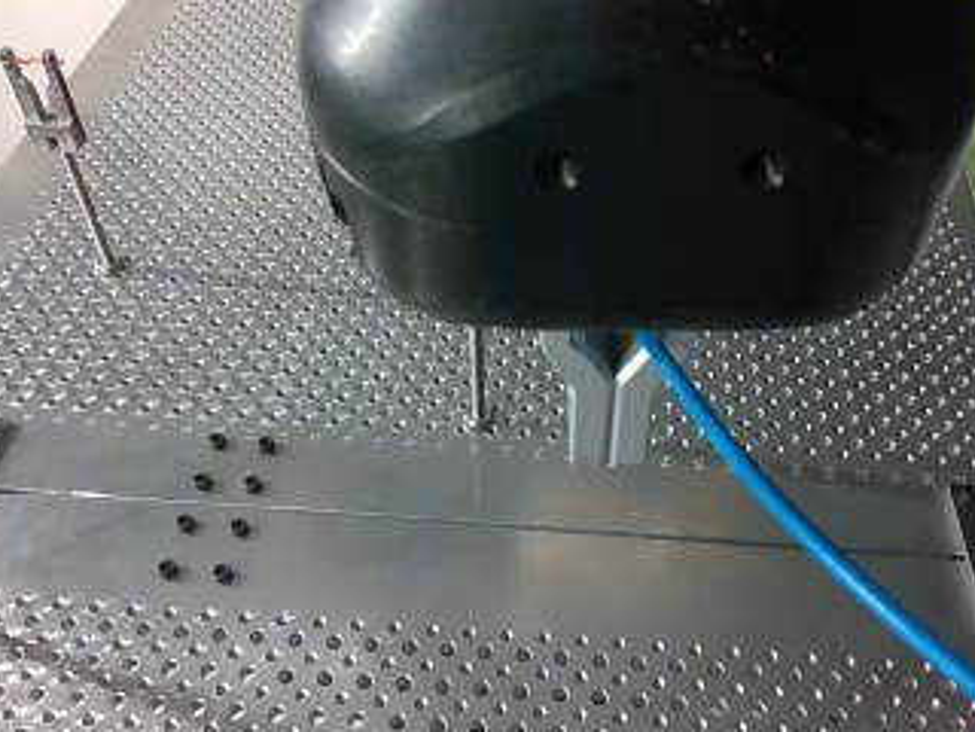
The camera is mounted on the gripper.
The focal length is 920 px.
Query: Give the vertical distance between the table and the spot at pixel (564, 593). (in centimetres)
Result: 0.0 centimetres
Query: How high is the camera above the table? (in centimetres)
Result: 45.5 centimetres
